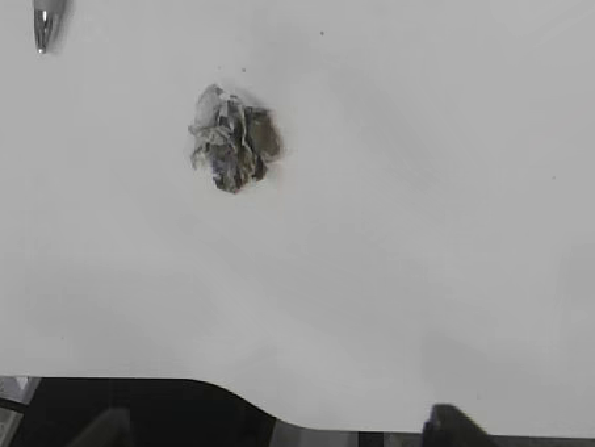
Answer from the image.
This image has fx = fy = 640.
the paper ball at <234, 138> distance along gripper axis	14.8 centimetres
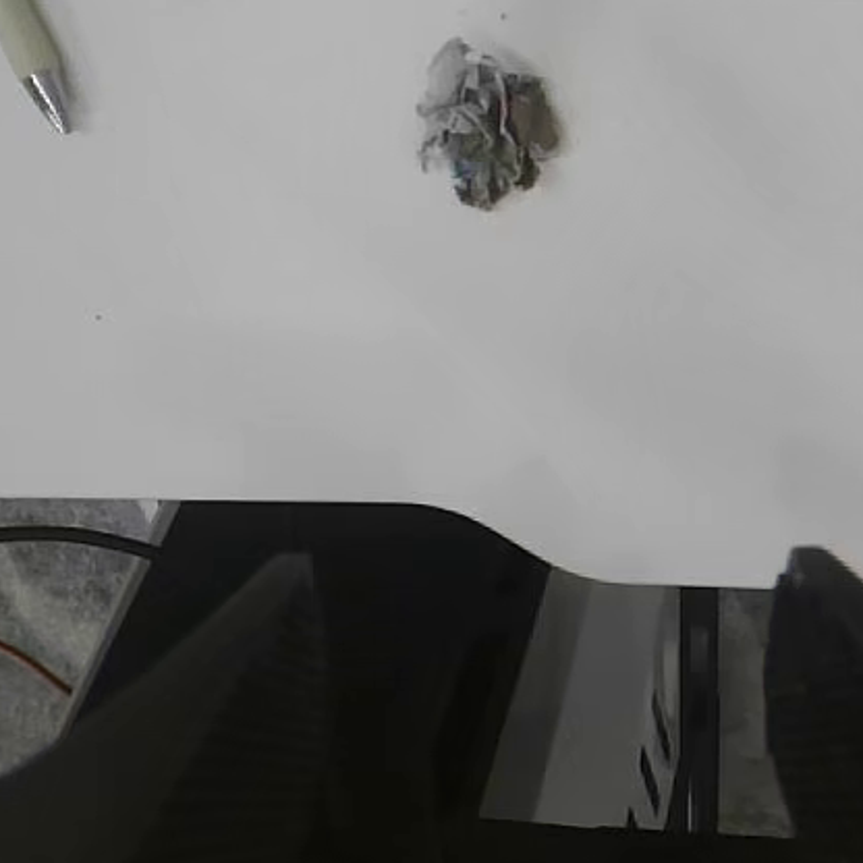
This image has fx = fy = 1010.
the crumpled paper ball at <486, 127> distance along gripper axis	14.8 centimetres
